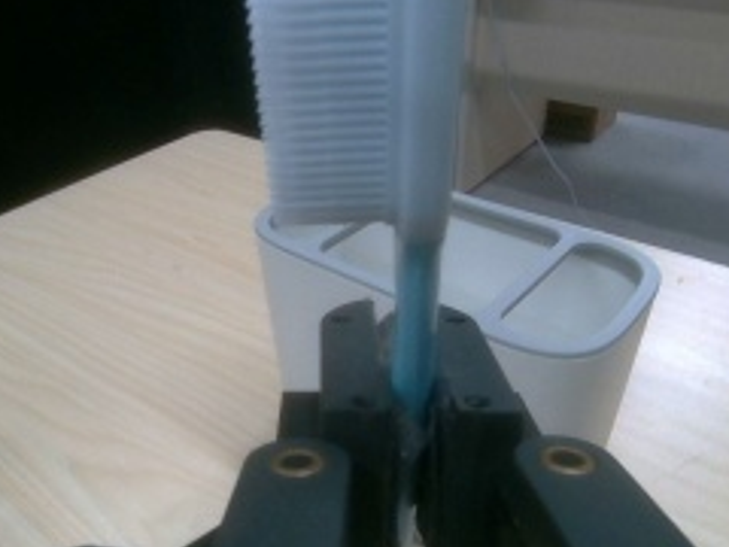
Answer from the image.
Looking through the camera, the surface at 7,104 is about 1146mm away.
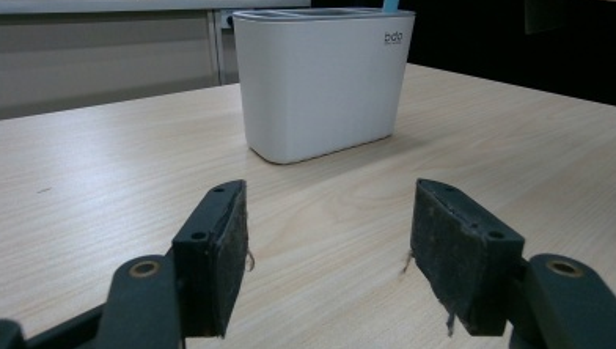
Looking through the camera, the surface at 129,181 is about 256mm away.
